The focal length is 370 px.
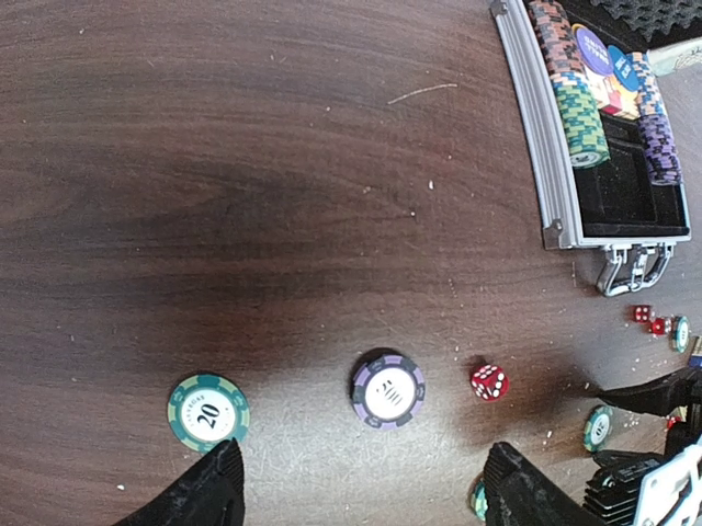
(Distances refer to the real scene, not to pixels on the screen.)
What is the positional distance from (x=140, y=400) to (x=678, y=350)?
0.469m

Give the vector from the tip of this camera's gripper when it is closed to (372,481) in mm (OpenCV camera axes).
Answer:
(5, 62, 89)

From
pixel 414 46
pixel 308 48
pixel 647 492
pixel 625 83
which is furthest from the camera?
pixel 625 83

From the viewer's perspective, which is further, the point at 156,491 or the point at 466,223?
the point at 466,223

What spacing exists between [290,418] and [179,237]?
10.2cm

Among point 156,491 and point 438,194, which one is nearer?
point 156,491

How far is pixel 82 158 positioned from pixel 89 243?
45 mm

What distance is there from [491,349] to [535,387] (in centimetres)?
5.1

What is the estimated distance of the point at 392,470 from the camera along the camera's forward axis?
0.609 ft

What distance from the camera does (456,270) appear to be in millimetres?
205

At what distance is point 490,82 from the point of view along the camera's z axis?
22.6 centimetres

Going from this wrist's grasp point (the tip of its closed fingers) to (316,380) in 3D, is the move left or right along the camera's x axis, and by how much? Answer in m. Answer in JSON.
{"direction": "left", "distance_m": 0.023}

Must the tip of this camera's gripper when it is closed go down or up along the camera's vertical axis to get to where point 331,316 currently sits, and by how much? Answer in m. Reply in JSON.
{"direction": "up", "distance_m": 0.032}

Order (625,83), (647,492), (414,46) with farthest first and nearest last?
(625,83) → (414,46) → (647,492)

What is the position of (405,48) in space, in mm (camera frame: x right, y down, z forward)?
(29, -144, 205)

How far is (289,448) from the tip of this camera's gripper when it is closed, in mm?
92

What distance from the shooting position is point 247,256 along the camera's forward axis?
169mm

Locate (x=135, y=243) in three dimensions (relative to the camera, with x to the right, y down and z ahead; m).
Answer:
(-0.106, -0.014, 0.152)

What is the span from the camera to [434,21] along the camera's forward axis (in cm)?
21.6

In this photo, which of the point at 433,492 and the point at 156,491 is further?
the point at 433,492

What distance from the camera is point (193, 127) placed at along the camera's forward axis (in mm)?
163

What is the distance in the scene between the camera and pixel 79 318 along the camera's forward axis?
0.141 m

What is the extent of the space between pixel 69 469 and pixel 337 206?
200mm

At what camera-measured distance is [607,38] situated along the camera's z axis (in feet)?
0.778

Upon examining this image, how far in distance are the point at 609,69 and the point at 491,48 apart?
0.109 m

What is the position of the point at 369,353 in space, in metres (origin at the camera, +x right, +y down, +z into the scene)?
(0.004, 0.041, 0.186)

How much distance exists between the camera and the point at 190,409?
0.153 m
